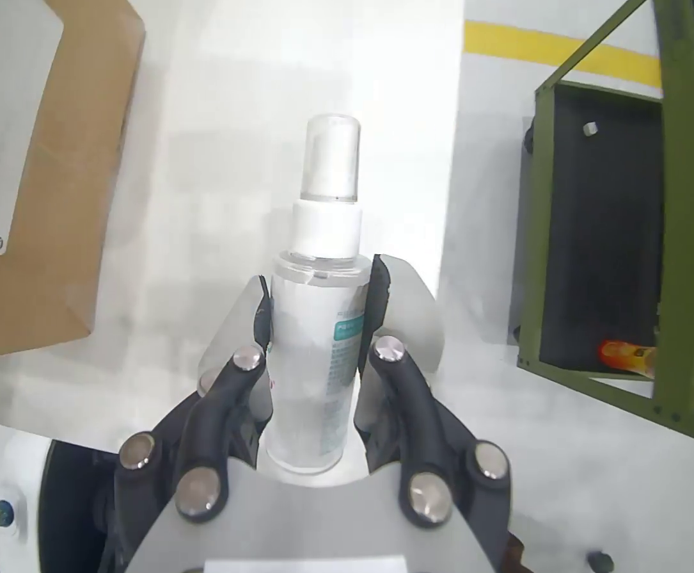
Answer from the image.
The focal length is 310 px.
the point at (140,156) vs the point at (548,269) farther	the point at (548,269)
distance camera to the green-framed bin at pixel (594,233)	724 millimeters
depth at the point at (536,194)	721 millimeters
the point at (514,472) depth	804 millimeters
